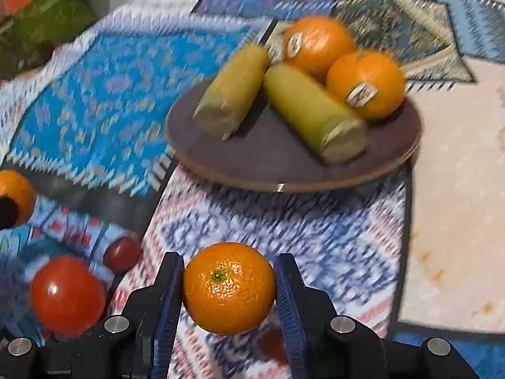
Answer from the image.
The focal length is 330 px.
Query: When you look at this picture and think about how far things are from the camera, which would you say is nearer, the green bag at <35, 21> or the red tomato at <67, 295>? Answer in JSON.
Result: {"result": "red tomato"}
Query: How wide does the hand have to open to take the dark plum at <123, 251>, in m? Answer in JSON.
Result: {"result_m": 0.020}
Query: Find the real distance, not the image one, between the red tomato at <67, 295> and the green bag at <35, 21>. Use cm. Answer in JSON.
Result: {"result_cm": 142.5}
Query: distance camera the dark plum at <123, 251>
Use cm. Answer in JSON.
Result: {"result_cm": 19.8}
